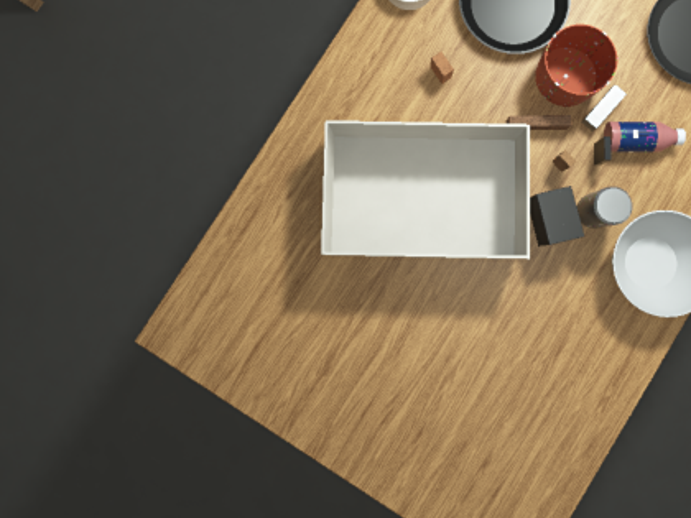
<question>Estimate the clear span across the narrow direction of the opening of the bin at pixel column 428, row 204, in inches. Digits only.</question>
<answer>8.6</answer>
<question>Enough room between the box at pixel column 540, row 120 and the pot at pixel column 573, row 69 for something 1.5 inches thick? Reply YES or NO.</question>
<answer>NO</answer>
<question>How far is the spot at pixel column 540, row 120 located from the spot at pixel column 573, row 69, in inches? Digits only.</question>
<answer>5.3</answer>
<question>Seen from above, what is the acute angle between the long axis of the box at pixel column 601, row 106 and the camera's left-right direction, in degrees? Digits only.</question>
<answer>48</answer>
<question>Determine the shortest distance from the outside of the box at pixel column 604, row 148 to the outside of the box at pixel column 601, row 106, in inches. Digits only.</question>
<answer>0.9</answer>
